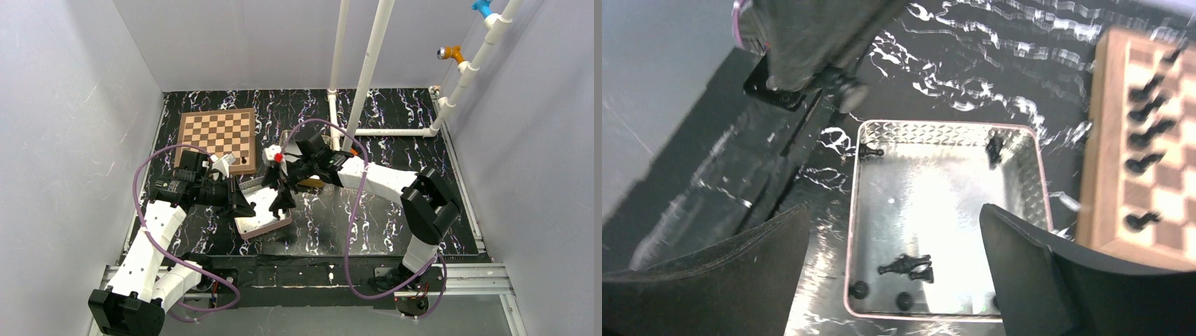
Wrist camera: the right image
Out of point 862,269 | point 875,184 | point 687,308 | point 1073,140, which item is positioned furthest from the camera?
point 1073,140

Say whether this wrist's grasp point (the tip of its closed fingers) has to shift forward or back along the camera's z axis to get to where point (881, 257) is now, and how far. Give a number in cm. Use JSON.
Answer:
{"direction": "forward", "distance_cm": 13.8}

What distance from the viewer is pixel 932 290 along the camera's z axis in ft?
0.912

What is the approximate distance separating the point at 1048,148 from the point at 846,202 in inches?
9.15

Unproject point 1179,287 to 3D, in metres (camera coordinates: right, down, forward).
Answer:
(0.043, 0.018, 0.046)

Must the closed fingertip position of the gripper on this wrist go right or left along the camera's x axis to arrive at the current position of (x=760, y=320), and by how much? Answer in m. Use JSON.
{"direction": "left", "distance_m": 0.042}

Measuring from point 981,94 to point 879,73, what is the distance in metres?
0.127

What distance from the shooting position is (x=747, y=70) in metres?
0.362

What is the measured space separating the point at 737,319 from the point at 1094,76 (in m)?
0.442

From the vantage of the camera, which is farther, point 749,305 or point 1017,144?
point 1017,144

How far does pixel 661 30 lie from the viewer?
1.243ft

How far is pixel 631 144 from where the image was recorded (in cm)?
32.1

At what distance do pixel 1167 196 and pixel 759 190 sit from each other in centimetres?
41.3

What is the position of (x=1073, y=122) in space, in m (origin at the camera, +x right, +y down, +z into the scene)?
(0.204, -0.057, 0.355)

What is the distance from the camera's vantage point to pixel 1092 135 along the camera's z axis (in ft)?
1.110

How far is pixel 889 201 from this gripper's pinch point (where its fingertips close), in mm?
159

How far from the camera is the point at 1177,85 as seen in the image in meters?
0.348

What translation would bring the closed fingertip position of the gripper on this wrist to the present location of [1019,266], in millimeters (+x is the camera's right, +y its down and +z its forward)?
(42, 13, -48)

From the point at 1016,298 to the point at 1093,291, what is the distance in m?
0.045

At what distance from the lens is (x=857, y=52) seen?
136 millimetres

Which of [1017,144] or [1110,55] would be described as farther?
[1110,55]

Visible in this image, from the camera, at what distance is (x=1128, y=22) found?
0.418 m

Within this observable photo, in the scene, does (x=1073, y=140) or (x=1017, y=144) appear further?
(x=1073, y=140)

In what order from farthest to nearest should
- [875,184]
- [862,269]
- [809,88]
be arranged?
1. [875,184]
2. [862,269]
3. [809,88]

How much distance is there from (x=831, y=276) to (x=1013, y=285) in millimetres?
212

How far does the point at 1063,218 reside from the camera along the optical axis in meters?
0.312

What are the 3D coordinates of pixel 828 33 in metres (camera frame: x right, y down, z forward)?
(-0.028, -0.054, 0.119)
